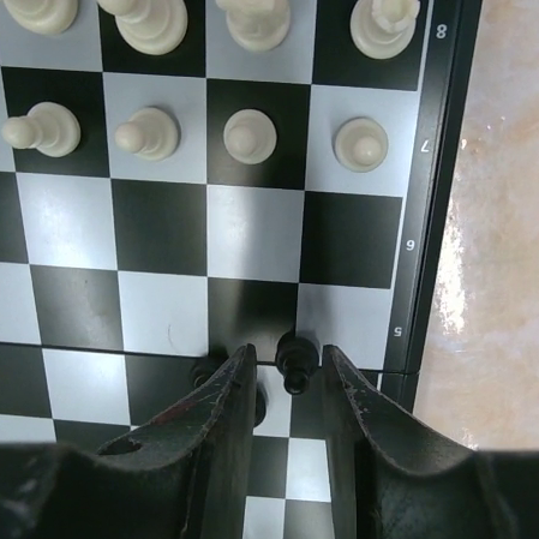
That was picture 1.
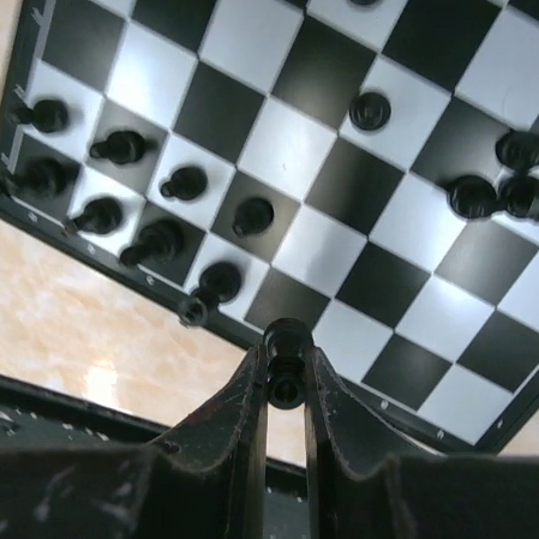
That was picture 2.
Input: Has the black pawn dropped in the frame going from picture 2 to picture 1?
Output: Yes.
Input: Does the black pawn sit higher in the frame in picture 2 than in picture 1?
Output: Yes.
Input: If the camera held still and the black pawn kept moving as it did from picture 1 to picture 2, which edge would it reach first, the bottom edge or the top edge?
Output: The top edge.
